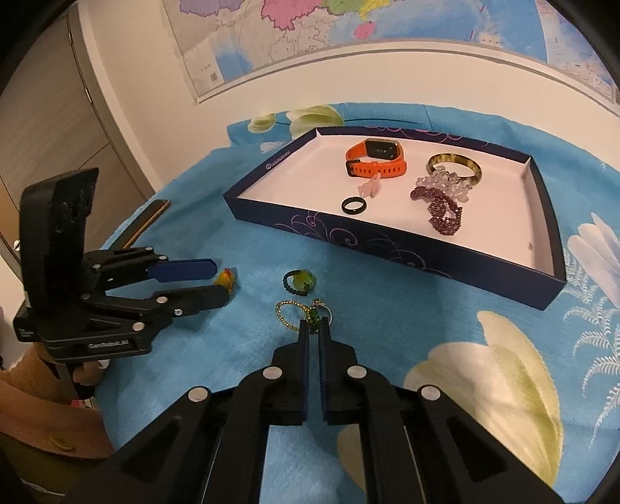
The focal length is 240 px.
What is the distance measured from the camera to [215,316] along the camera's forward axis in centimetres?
17.0

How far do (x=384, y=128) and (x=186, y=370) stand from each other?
33.0 cm

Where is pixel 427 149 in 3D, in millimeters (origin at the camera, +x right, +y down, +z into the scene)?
(139, -142, 235)

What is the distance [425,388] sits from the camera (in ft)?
0.22

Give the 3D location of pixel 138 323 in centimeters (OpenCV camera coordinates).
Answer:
(-10.0, 3.2, 10.9)

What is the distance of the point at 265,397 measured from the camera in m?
0.07

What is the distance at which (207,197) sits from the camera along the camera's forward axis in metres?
0.32

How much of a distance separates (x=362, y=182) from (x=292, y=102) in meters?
0.30

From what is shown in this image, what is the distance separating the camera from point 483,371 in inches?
3.72

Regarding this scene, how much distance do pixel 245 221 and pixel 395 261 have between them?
0.524 feet

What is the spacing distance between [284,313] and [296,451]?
0.290 feet

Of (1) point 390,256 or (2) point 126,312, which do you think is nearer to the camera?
(2) point 126,312

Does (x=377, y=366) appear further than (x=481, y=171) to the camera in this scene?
No

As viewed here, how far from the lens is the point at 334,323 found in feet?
0.47

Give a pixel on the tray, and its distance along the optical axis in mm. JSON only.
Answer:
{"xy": [395, 248], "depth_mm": 148}

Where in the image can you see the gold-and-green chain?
[300, 316]

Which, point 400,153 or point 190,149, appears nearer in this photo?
point 400,153

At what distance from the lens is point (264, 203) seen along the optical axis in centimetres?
19.6

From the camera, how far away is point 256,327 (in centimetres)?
15.4
